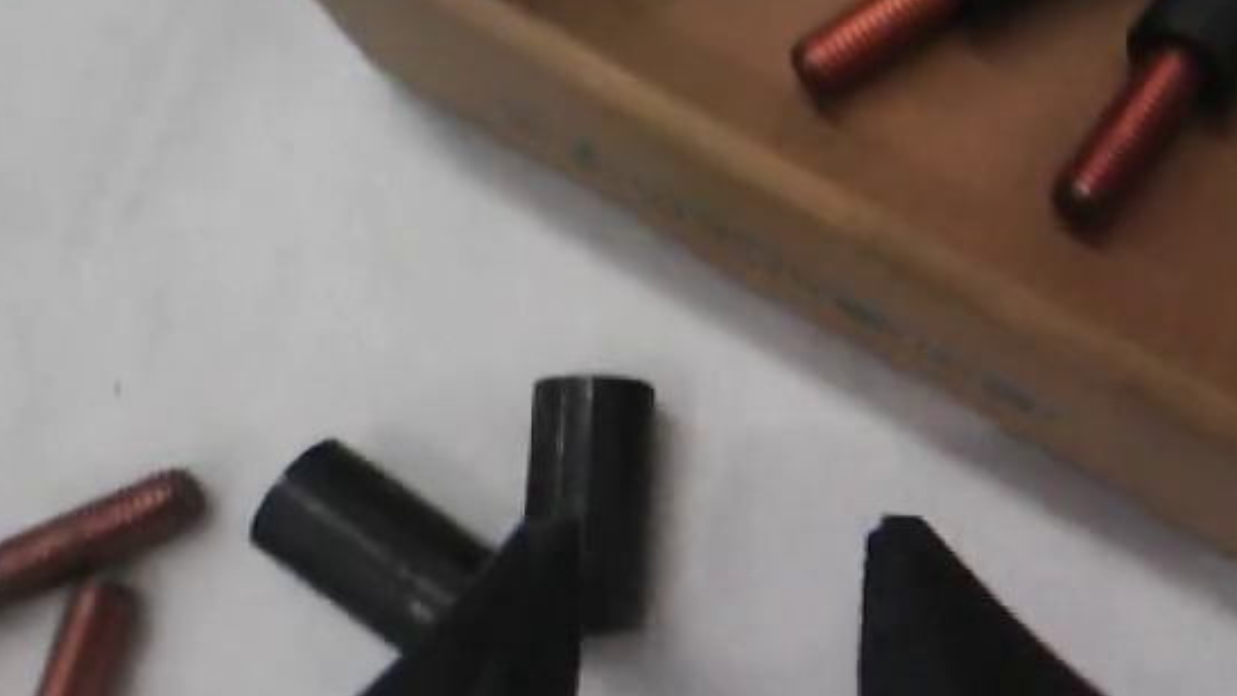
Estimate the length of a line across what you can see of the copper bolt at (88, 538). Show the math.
Real size ≈ 1.0 cm
Opposite edges: (76, 509), (102, 569)
Apparent size = √((102 - 76)² + (569 - 509)²) = 65 px
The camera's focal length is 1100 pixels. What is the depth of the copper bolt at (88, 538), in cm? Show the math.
Distance = focal length · real size / apparent size = 1100 · 1.0 / 65 = 16.9 cm
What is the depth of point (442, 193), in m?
0.178
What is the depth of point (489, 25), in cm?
14.1
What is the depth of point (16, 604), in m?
0.165
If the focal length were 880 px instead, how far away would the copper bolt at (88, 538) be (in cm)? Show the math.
Distance = focal length · real size / apparent size = 880 · 1.0 / 65 = 13.5 cm
